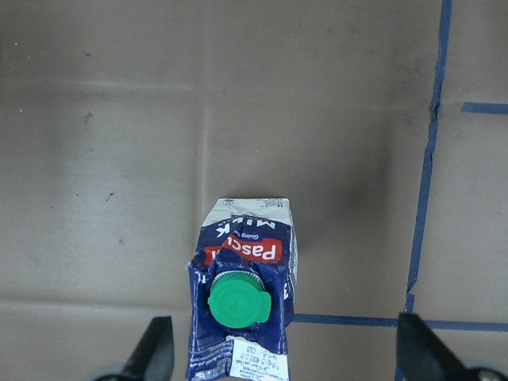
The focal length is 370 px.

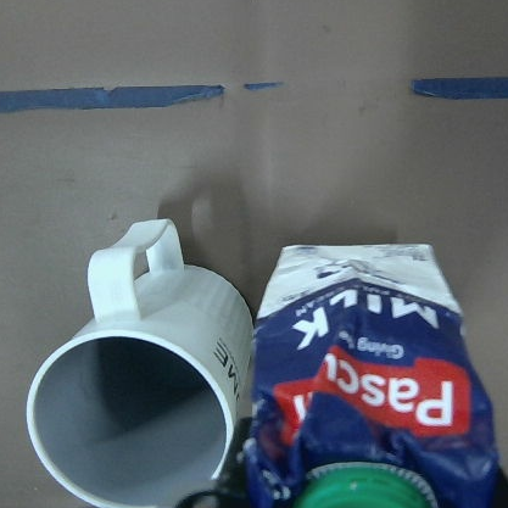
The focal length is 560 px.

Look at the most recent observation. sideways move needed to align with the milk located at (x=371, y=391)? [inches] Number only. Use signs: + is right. 0.1
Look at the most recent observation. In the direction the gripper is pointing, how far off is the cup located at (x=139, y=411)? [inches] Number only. 5.0
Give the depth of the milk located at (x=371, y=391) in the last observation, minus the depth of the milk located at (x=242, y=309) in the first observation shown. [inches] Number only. -2.9
